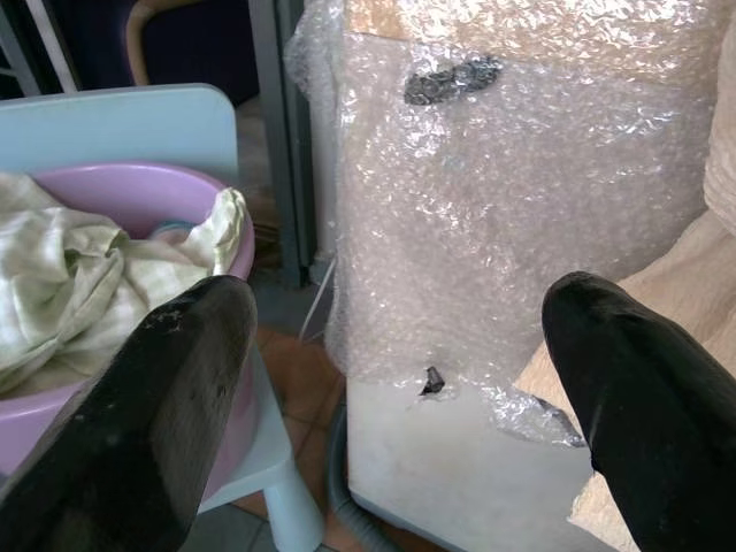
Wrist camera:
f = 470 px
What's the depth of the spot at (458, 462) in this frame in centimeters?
50.3 centimetres.
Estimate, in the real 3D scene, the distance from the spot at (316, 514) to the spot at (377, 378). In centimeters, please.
39.4 centimetres.
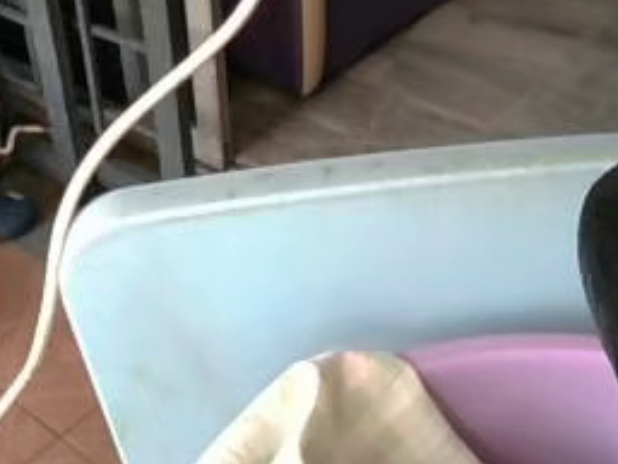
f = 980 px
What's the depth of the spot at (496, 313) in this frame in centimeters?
42.9 centimetres.
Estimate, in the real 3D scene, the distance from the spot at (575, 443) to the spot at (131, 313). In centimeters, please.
19.1 centimetres.
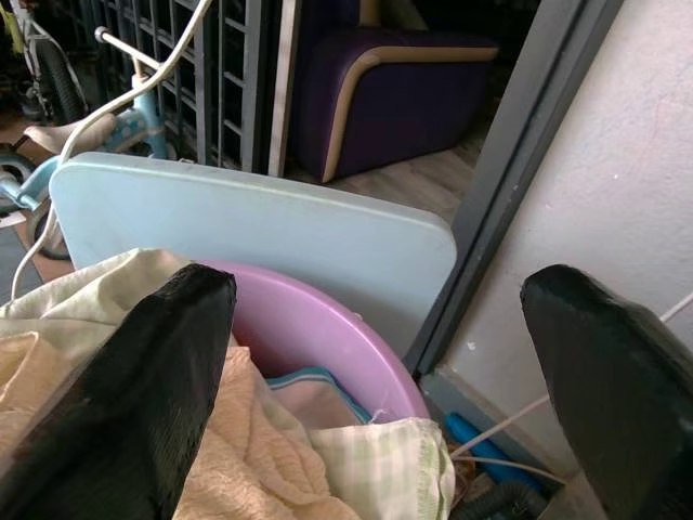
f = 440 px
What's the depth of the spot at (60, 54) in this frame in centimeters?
119.2 centimetres.
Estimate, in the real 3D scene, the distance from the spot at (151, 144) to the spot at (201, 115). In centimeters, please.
17.9 centimetres.
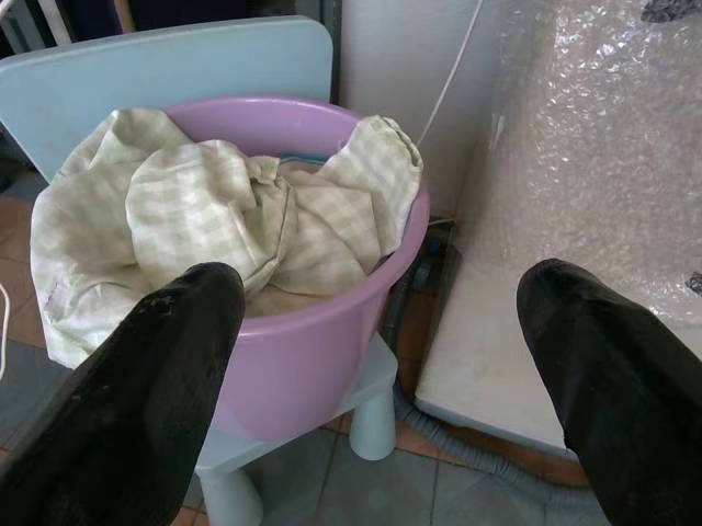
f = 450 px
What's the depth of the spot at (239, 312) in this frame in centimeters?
10.4 centimetres.
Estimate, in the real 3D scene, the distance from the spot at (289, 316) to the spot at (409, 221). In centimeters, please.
13.3 centimetres.
